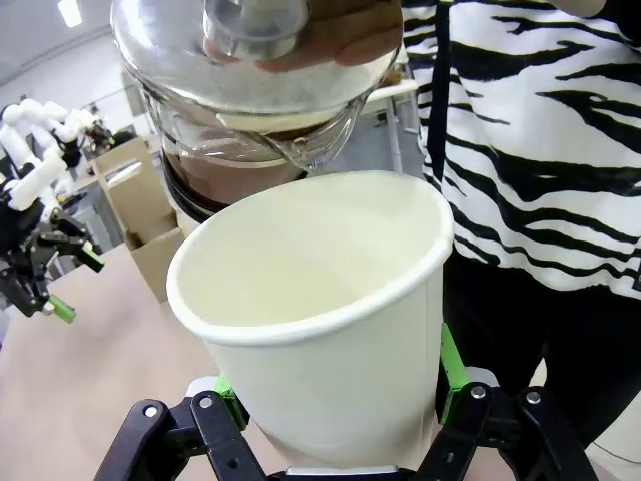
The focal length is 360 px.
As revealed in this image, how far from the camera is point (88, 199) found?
6.145ft

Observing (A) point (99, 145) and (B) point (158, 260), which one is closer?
(B) point (158, 260)

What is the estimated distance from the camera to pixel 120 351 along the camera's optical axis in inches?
16.88

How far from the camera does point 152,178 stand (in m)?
0.513

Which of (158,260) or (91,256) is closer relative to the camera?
(91,256)

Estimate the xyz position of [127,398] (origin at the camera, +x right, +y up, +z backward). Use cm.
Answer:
(-22.1, -17.3, -35.3)

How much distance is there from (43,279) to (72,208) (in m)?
1.886

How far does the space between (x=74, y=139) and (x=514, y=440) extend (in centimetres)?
226.6

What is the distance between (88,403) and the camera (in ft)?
1.153

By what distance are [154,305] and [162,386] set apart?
175mm

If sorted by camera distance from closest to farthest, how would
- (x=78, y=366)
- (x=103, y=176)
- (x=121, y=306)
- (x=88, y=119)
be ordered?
(x=78, y=366) < (x=103, y=176) < (x=121, y=306) < (x=88, y=119)

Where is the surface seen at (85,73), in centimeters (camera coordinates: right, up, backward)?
(-378.9, 279.9, -453.0)

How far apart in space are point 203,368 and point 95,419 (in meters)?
0.151

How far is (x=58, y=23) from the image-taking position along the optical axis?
12.092ft

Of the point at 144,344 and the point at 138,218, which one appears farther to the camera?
the point at 138,218

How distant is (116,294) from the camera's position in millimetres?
563

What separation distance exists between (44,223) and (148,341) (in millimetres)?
207

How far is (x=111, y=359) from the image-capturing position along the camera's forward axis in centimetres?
41.6

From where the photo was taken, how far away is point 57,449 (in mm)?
291

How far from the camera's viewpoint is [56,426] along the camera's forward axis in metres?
0.322

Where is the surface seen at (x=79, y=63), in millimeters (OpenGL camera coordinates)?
(-3877, 2954, -4406)

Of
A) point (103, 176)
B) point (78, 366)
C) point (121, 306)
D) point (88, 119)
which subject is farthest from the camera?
point (88, 119)

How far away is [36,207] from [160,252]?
19.2 centimetres
